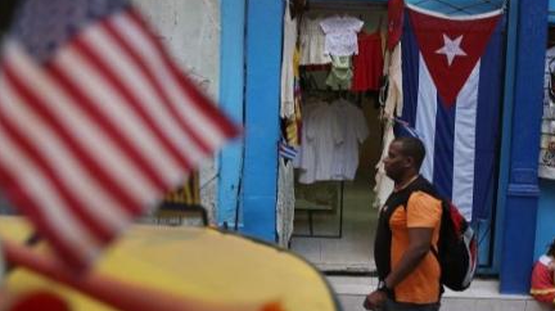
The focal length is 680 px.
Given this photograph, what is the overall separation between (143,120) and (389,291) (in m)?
3.08

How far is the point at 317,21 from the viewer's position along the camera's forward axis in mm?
6211

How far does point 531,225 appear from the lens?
6.18 meters

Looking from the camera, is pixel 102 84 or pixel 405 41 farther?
pixel 405 41

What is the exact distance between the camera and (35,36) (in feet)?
4.18

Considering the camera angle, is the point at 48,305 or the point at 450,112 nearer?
the point at 48,305

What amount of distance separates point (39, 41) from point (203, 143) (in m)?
0.35

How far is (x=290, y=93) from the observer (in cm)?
619

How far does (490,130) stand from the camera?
20.5 feet

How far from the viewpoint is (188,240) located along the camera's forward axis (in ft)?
8.59

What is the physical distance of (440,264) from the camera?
409 centimetres

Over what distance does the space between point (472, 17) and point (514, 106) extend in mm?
901

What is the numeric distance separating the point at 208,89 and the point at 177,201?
3748 millimetres

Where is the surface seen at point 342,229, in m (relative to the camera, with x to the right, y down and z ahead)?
(0.74, 0.84, 7.74)

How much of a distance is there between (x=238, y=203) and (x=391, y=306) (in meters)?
2.53

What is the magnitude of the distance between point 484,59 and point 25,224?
4.64 m

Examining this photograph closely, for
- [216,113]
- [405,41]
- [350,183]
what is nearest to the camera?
[216,113]

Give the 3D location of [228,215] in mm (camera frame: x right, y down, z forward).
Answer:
(-459, 557, 6427)

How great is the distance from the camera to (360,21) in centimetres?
618

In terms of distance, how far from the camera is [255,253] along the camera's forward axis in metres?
2.58

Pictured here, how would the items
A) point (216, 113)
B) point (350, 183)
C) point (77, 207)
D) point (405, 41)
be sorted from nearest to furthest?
point (77, 207) < point (216, 113) < point (405, 41) < point (350, 183)

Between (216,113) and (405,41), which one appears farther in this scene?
(405,41)

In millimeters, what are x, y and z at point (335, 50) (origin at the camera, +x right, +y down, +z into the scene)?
(526, -942, 6125)
